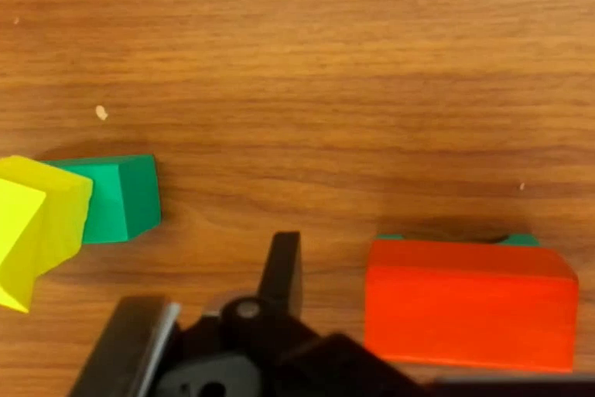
- Longest side of the orange block near <470, 309> — how long in centimetres?
= 6.4
- Measure the width of the orange block near <470, 309> from the image. Answer in centimetres.
= 4.0
- Along the viewing direction, how far away is the orange block near <470, 309> in centimetres?
= 17.4
